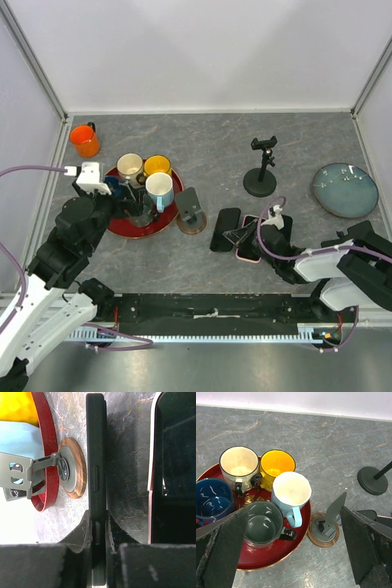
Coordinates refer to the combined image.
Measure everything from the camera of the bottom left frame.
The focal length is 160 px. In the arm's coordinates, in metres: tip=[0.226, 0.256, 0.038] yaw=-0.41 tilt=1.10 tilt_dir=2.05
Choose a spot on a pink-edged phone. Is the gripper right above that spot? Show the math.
Pink-edged phone: at (193, 473)
Going straight down, the gripper lands at: (122, 506)
Error right in the image ~ 0.070 m
Error up in the image ~ 0.045 m
Image right, in the arm's axes = (cos(yaw), sin(yaw)) = (cos(-0.41), sin(-0.41)) = (0.917, -0.399)
Image up, in the arm's axes = (-sin(yaw), cos(yaw)) = (0.399, 0.917)
Move = error right * image right + error up * image up = 0.070 * (0.917, -0.399) + 0.045 * (0.399, 0.917) = (0.082, 0.013) m
New position = tip + move = (0.226, 0.256) + (0.082, 0.013) = (0.308, 0.269) m
Length of the move = sqrt(0.082**2 + 0.013**2) = 0.083 m
Lined up (within 0.02 m)? 0.083 >= 0.02, so no
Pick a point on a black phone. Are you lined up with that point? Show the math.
Black phone: at (96, 473)
Going straight down, the gripper lands at: (122, 506)
Error right in the image ~ 0.027 m (as if seen from straight overhead; perspective puts the point's pixel left of the landing spot)
Error up in the image ~ 0.042 m
Image right, in the arm's axes = (cos(yaw), sin(yaw)) = (cos(-0.41), sin(-0.41)) = (0.917, -0.399)
Image up, in the arm's axes = (-sin(yaw), cos(yaw)) = (0.399, 0.917)
Move = error right * image right + error up * image up = 0.027 * (0.917, -0.399) + 0.042 * (0.399, 0.917) = (0.042, 0.028) m
New position = tip + move = (0.226, 0.256) + (0.042, 0.028) = (0.268, 0.284) m
Length of the move = sqrt(0.042**2 + 0.028**2) = 0.050 m
Lined up (within 0.02 m)? 0.050 >= 0.02, so no
